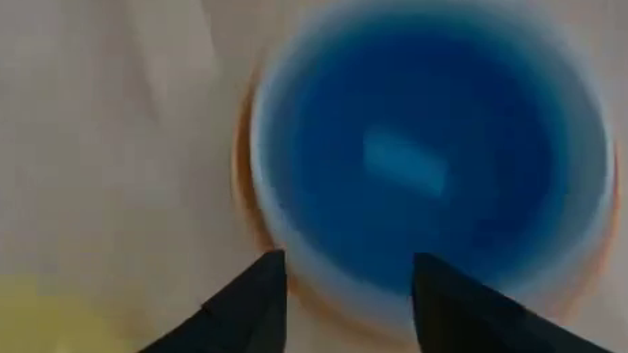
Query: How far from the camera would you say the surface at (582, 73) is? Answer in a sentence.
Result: I'd say 20.7 centimeters.
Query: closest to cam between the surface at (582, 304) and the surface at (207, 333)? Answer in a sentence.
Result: The surface at (207, 333) is closer.
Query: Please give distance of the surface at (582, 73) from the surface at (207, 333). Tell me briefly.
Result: Around 21.2 centimeters, point to point.
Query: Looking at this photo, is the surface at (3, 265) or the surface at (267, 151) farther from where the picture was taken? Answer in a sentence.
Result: The farther one is the surface at (3, 265).
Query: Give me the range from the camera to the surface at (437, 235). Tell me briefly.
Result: Looks like 23.0 centimeters.
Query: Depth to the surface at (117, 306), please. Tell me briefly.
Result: About 24.2 centimeters from the camera.
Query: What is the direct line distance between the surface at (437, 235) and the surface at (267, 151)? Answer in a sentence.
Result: The distance is about 10.0 centimeters.
